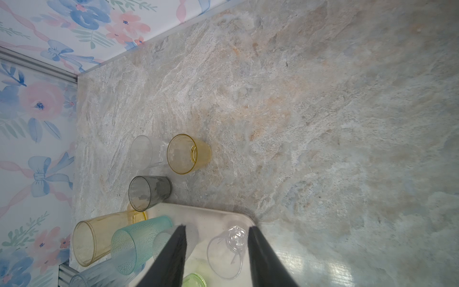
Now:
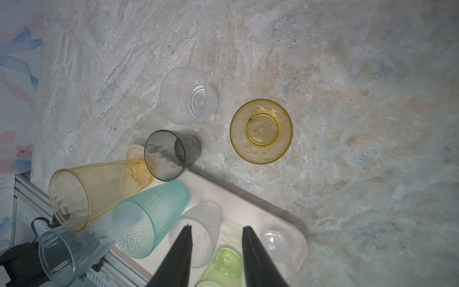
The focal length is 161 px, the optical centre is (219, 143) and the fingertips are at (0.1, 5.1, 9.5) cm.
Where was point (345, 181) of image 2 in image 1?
[260, 165]
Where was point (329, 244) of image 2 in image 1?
[273, 219]
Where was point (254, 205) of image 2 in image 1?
[212, 210]
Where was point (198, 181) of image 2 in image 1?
[175, 209]
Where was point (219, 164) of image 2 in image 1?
[185, 190]
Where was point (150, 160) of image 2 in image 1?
[134, 201]
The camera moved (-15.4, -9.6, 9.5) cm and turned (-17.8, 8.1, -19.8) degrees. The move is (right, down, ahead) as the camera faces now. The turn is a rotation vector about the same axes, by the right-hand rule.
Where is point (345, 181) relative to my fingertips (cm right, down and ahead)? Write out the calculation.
Same point in image 1: (260, 165)
Lens distortion: small
With the camera's turn undone = (260, 165) rotated by (17.8, -8.1, 19.8) degrees = (236, 124)
Parallax in x = 236 - 345 = -109 px
Pixels from centre = 236 - 219 = 17 px
Depth = (focal length * move right - pixels from centre * move ahead) / parallax = (161 * (-15.4) - 17 * 9.5) / (-109) = (-2479.4 - 161.5) / (-109) = -2640.9 / (-109) = 24.2 cm
Right of the camera ~ 19.0 cm
Down from the camera ~ 5.3 cm
From the fingertips = (right, down, depth) - fingertips = (19.0, 5.3, 24.2) - (0.1, 5.1, 9.5) = (18.9, 0.2, 14.7) cm
Would the fingertips close on that exact spot? no
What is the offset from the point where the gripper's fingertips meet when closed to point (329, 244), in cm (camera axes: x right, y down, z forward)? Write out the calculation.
Same point in image 1: (273, 219)
Lens distortion: small
With the camera's turn undone = (273, 219) rotated by (17.8, -8.1, 19.8) degrees = (228, 172)
Parallax in x = 228 - 329 = -101 px
Pixels from centre = 228 - 219 = 9 px
Depth = (focal length * move right - pixels from centre * move ahead) / parallax = (161 * (-15.4) - 9 * 9.5) / (-101) = (-2479.4 - 85.5) / (-101) = -2564.9 / (-101) = 25.4 cm
Right of the camera ~ 17.4 cm
Down from the camera ~ 14.9 cm
From the fingertips = (right, down, depth) - fingertips = (17.4, 14.9, 25.4) - (0.1, 5.1, 9.5) = (17.3, 9.8, 15.9) cm
Would the fingertips close on that exact spot? no
